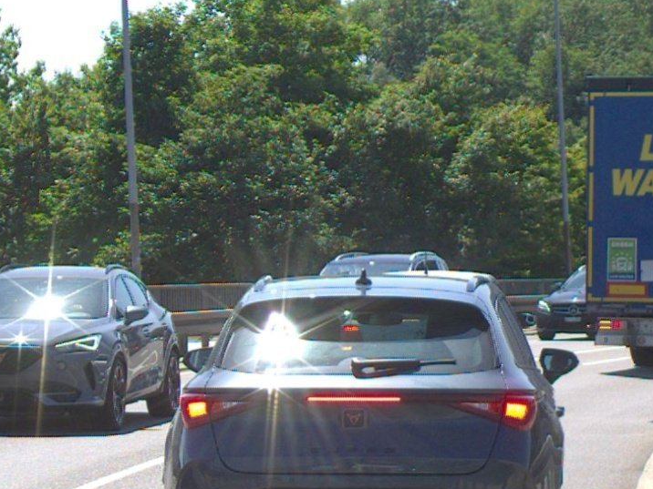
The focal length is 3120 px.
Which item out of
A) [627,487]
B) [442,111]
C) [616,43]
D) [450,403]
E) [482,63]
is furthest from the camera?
[482,63]

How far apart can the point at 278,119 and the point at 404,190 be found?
346 cm

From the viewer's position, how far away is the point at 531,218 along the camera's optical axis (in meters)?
75.7

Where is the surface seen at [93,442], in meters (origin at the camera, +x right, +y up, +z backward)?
(-1.95, -1.64, -26.07)

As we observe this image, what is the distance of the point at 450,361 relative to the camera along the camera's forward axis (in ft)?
41.5

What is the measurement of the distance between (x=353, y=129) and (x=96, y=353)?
50.2 m

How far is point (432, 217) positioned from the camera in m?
76.4

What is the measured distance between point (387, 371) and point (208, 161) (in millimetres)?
64642

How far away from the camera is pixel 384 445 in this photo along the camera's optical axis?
41.1 ft

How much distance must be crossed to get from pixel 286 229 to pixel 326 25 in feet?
23.2

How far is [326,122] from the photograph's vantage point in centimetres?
7437

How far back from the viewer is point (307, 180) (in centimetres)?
7499

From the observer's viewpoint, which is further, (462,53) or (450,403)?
(462,53)

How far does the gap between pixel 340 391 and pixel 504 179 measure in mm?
63591

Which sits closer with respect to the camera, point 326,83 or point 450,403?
point 450,403

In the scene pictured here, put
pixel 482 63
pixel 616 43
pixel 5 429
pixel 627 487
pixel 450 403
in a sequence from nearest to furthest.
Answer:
pixel 450 403
pixel 627 487
pixel 5 429
pixel 616 43
pixel 482 63

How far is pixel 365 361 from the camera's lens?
12.6 meters

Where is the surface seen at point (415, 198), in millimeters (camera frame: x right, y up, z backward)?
(2133, 1099, -75063)

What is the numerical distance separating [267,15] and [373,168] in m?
6.11

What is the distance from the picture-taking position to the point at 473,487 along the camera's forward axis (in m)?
12.4

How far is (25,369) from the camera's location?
27964mm

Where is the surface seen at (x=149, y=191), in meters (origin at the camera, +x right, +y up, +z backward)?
(-4.43, 1.32, -78.14)

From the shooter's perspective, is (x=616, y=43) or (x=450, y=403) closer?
(x=450, y=403)
